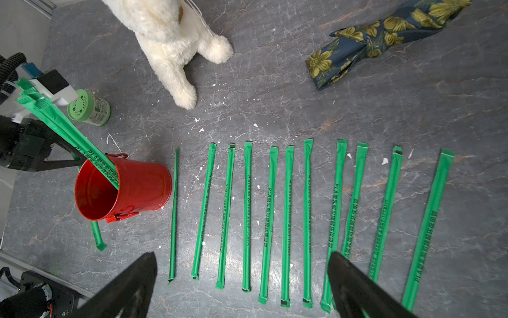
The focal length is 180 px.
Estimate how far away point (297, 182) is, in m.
0.296
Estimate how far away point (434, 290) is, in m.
0.233
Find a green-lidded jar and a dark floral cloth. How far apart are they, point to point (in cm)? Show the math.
Green-lidded jar: at (89, 109), depth ≈ 39.2 cm
Dark floral cloth: at (418, 19), depth ≈ 23.9 cm
Gap in the image plane ≈ 58.2 cm
Depth gap = 39.2 - 23.9 = 15.3 cm
Total distance = √(gap in the image plane² + depth gap²) = √(58.2² + 15.3²) = 60.2 cm
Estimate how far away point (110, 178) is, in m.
0.271
